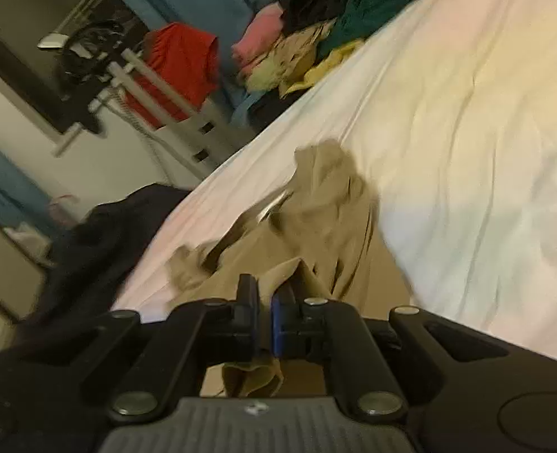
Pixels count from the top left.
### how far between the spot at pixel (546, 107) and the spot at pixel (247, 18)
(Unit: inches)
about 51.6 inches

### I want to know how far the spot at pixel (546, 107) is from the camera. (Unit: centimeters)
about 34.3 centimeters

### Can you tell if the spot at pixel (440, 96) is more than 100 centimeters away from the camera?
no

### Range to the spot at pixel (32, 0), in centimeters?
about 146.9 centimeters

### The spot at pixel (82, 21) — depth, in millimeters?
about 1577 millimeters

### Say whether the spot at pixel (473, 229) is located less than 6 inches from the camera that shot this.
no

